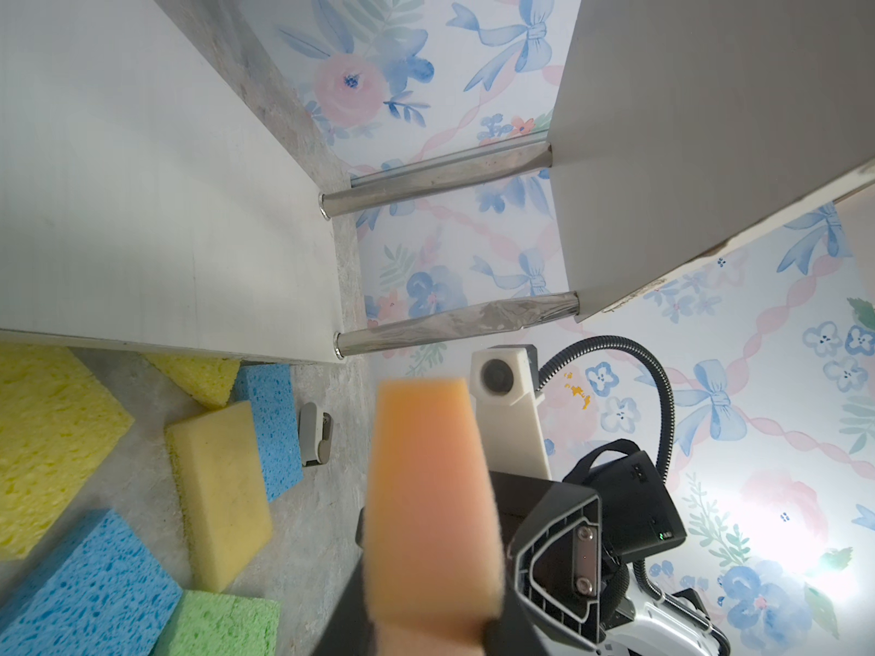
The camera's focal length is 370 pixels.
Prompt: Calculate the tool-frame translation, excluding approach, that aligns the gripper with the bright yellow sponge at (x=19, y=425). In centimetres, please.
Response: Go 18.5 centimetres left and 2.0 centimetres down.

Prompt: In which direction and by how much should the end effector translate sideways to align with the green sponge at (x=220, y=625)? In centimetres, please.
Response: It comes to 14.5 centimetres left.

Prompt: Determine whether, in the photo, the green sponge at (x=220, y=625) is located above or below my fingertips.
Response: The green sponge at (x=220, y=625) appears below the fingertips in the photo.

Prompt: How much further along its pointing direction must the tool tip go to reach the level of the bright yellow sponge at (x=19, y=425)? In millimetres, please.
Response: 68 millimetres from the fingertips.

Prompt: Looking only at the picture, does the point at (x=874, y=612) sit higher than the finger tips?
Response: No.

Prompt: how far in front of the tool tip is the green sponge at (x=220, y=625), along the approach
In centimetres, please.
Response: Roughly 7.9 centimetres ahead of the tips.

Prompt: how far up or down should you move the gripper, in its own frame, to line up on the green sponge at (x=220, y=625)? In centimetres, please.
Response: The gripper should go 19.4 centimetres down.

